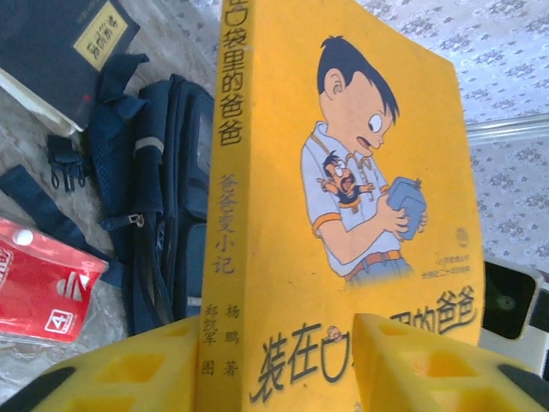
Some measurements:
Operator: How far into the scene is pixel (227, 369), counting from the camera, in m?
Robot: 0.071
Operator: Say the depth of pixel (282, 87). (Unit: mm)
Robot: 92
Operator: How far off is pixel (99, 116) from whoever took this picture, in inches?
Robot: 12.9
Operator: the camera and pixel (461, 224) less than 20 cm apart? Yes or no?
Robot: Yes.
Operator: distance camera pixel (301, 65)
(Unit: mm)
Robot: 99
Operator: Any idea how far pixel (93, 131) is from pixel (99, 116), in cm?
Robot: 1.7
